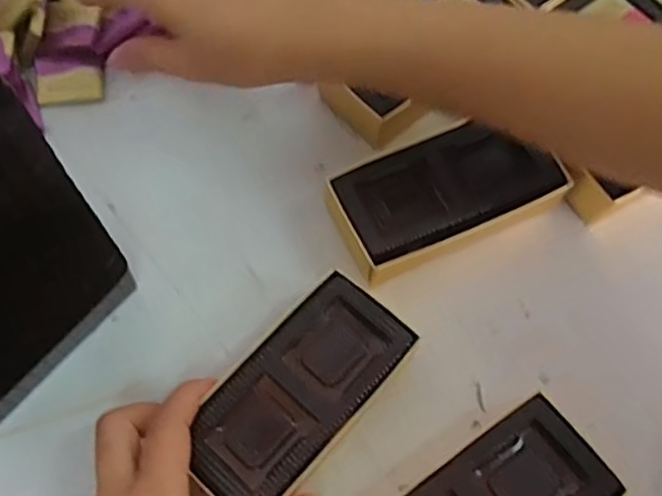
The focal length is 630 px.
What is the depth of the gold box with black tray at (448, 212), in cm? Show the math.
Edge pixels: (346, 245), (551, 155)
True span: about 11.9 cm
Span in pixels = sqrt((551 - 346)^2 + (245 - 155)^2) = 224 px
Depth = focal length * true span / span in pixels = 630 * 11.9 / 224 = 33.5 cm
